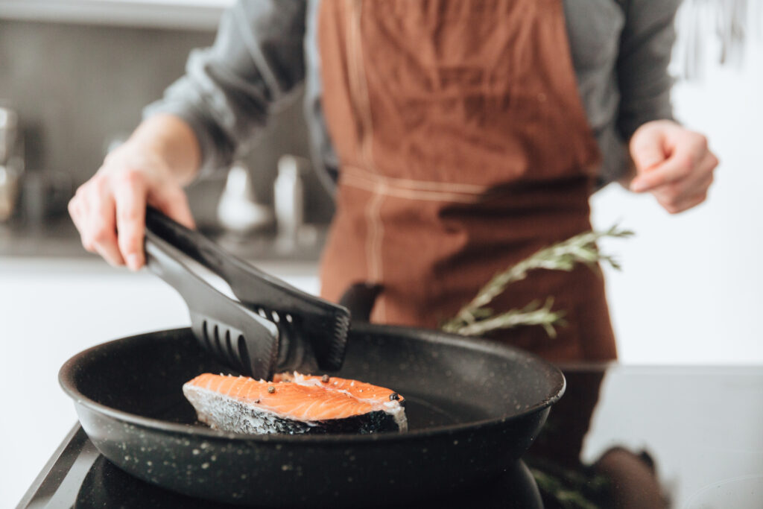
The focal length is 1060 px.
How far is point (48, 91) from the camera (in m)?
1.927
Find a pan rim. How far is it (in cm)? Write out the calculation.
Position in the image: (328, 437)
Edge pixels: (73, 399), (565, 387)
Size in the image = √((565 − 73)² + (399 − 387)²) = 492 px
True size ≈ 25.0 cm
Depth = focal length × true size ÷ size in the image = 1060 × 25.0 ÷ 492 = 53.9 cm
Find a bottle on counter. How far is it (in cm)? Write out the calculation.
Position in the image: (289, 198)
Edge pixels: (288, 244), (290, 155)
Size in the image = √((290 − 288)² + (244 − 155)²) = 89 px
True size ≈ 15.9 cm
Depth = focal length × true size ÷ size in the image = 1060 × 15.9 ÷ 89 = 189.4 cm
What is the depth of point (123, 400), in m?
0.674
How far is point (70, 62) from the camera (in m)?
1.925
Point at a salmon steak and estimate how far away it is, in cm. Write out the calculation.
Position in the image: (294, 404)
Edge pixels: (186, 398), (404, 410)
Size in the image = √((404 − 186)² + (410 − 398)²) = 218 px
True size ≈ 12.9 cm
Depth = focal length × true size ÷ size in the image = 1060 × 12.9 ÷ 218 = 62.7 cm
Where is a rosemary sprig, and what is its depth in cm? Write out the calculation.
Position in the image: (518, 272)
Edge pixels: (447, 331), (629, 230)
Size in the image = √((629 − 447)² + (331 − 230)²) = 208 px
True size ≈ 16.5 cm
Depth = focal length × true size ÷ size in the image = 1060 × 16.5 ÷ 208 = 84.1 cm
